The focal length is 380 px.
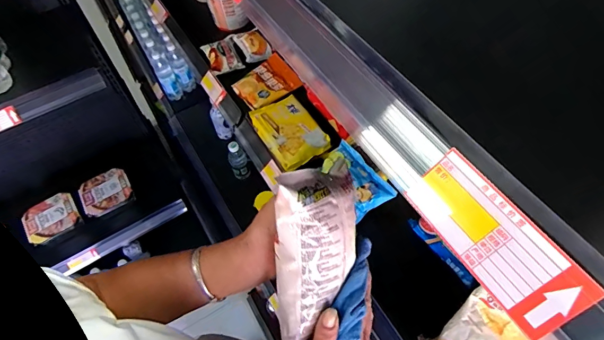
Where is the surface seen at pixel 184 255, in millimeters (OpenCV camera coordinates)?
(-135, 98, 434)

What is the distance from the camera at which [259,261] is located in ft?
1.30

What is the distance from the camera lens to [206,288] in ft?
1.36

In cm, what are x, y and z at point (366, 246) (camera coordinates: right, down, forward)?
(7.0, 8.3, 40.9)

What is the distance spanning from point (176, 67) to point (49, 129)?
49.6 cm

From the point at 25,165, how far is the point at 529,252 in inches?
59.55

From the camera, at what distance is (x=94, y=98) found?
1197 millimetres

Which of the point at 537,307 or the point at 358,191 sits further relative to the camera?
the point at 358,191

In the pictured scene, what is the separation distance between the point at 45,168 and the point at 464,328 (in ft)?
4.59

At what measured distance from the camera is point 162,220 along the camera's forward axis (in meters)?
1.28

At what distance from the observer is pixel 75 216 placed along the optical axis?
1214 millimetres

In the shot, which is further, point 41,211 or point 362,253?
point 41,211

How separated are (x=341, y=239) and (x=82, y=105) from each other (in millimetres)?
1145

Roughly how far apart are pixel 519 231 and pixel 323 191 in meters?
0.20

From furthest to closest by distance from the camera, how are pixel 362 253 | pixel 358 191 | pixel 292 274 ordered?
pixel 358 191, pixel 362 253, pixel 292 274

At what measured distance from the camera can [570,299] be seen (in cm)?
16.8

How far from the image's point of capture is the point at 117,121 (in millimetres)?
1305

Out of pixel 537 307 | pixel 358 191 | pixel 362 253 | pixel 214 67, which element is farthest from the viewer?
pixel 214 67

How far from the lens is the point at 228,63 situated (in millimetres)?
797

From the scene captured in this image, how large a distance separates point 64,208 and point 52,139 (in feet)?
0.77

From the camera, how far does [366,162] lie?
0.60m

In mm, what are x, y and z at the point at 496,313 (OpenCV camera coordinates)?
(239, 176, 463)

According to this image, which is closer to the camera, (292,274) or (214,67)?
(292,274)
